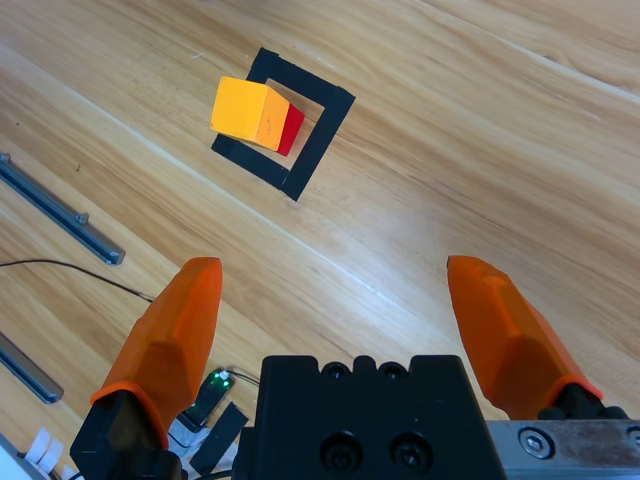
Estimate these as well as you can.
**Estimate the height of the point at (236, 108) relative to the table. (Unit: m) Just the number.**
0.082

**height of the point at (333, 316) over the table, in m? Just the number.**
0.000

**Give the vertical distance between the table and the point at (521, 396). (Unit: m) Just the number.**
0.218

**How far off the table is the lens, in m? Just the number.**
0.330

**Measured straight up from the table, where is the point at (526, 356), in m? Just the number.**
0.220

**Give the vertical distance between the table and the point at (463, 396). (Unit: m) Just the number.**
0.252

